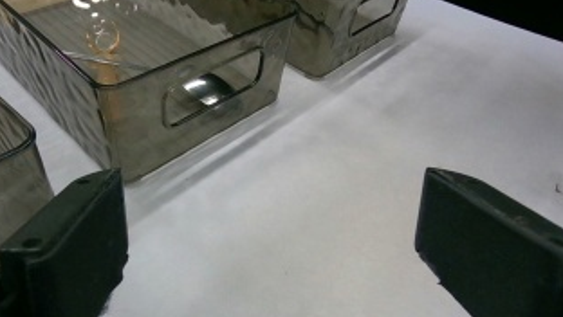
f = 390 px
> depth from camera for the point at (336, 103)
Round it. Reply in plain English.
That's 0.33m.
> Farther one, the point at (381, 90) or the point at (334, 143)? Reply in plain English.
The point at (381, 90) lies farther out.
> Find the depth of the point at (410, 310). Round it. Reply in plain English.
Maybe 0.21m.
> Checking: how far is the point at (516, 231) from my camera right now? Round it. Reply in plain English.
It's roughly 0.07m from the lens.
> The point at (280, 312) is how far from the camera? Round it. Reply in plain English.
Depth: 0.20m.
